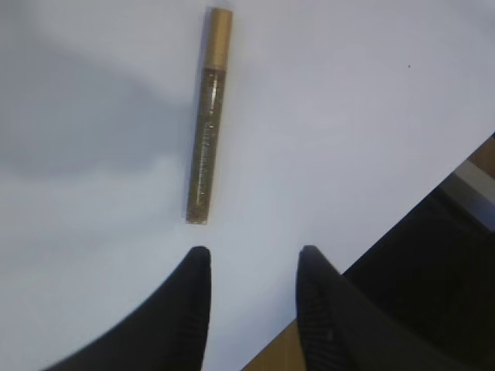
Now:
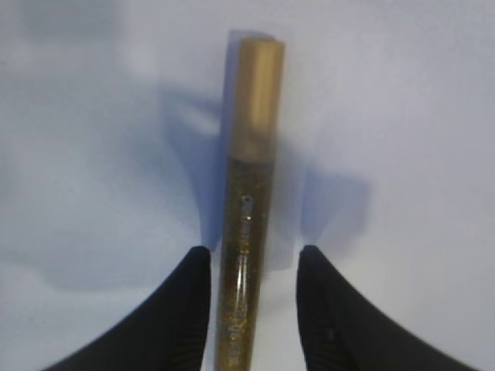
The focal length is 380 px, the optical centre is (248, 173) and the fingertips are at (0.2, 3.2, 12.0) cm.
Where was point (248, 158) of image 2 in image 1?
[214, 66]
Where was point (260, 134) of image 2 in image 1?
[220, 54]
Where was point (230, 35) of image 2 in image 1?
[206, 8]
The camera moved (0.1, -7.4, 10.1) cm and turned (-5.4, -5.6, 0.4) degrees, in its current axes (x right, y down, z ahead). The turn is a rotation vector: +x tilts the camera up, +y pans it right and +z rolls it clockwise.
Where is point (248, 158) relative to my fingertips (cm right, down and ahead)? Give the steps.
In image 1: (214, 66)
Lens distortion: small
Without the rotation = (214, 66) rotated by (5.4, 5.6, -0.4) degrees = (250, 27)
Shift in y = 27 - 158 = -131 px
Pixels from centre = 27 - 173 = -146 px
Depth = (focal length × move down - pixels from centre × move ahead) / shift = (380 × (-7.4) - (-146) × 10.1) / (-131) = (-2812 - (-1474.6)) / (-131) = -1337.4 / (-131) = 10.2 cm
Right of the camera = (x - centre x) × depth / focal length = (248 - 248) × 10.2 / 380 = 0.0 cm
Down from the camera = (y - centre y) × depth / focal length = (158 - 173) × 10.2 / 380 = -0.4 cm
Offset = (right, down, depth) - fingertips = (0.0, -0.4, 10.2) - (0.2, 3.2, 12.0) = (-0.2, -3.6, -1.8) cm
Is that point where the fingertips would close? no
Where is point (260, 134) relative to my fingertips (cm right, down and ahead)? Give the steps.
In image 1: (220, 54)
Lens distortion: small
Without the rotation = (220, 54) rotated by (5.4, 5.6, -0.4) degrees = (256, 14)
Shift in y = 14 - 134 = -120 px
Pixels from centre = 14 - 173 = -159 px
Depth = (focal length × move down - pixels from centre × move ahead) / shift = (380 × (-7.4) - (-159) × 10.1) / (-120) = (-2812 - (-1605.9)) / (-120) = -1206.1 / (-120) = 10.1 cm
Right of the camera = (x - centre x) × depth / focal length = (260 - 248) × 10.1 / 380 = 0.3 cm
Down from the camera = (y - centre y) × depth / focal length = (134 - 173) × 10.1 / 380 = -1.0 cm
Offset = (right, down, depth) - fingertips = (0.3, -1.0, 10.1) - (0.2, 3.2, 12.0) = (0.1, -4.2, -1.9) cm
Is that point where the fingertips would close? no
